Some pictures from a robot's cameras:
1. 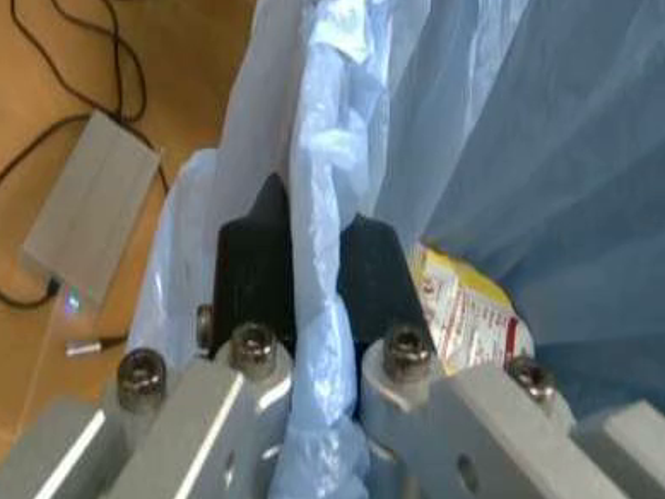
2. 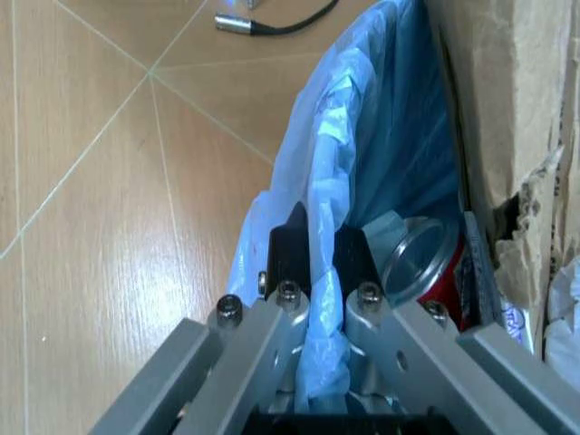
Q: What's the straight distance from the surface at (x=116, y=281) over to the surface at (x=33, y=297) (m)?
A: around 0.07 m
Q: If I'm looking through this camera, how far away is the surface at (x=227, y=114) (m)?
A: around 0.38 m
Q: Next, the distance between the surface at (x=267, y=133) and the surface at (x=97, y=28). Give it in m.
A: around 0.24 m
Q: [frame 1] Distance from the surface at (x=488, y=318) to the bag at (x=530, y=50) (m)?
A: around 0.09 m
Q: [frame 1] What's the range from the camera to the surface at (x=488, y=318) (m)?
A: around 0.25 m
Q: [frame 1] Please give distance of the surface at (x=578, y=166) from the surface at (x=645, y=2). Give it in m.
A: around 0.05 m
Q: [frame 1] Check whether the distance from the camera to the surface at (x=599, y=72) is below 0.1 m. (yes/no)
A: no
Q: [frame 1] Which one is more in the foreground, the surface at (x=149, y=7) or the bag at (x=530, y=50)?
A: the bag at (x=530, y=50)
